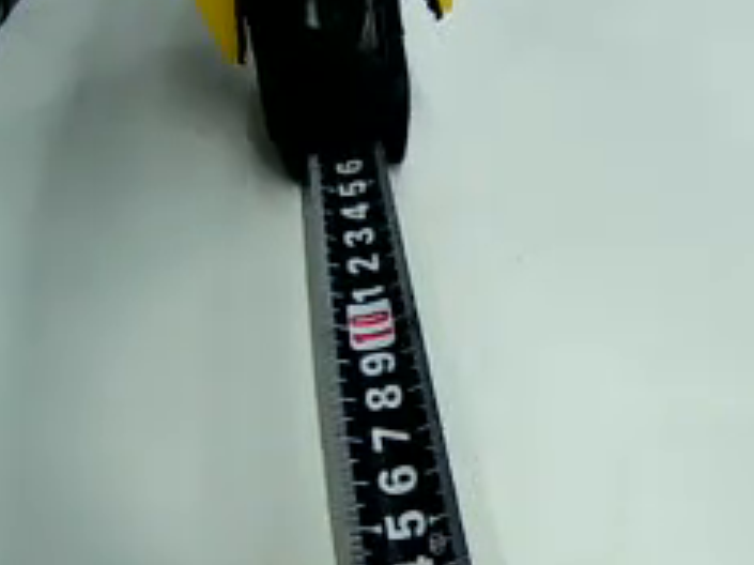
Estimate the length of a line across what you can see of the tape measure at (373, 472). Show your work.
Actual size ≈ 2.5 cm
Edges: (330, 482), (446, 457)
Apparent size = √((446 - 330)² + (482 - 457)²) = 119 px
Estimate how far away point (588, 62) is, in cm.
24.0
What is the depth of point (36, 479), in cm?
15.4
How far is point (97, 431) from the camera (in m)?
0.162
